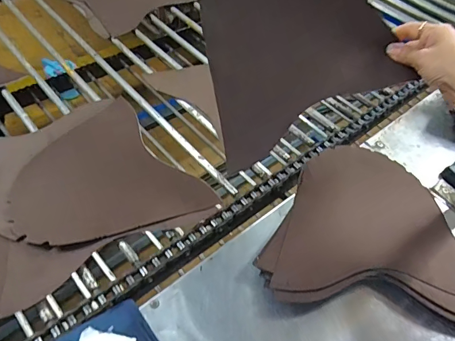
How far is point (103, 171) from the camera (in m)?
0.53
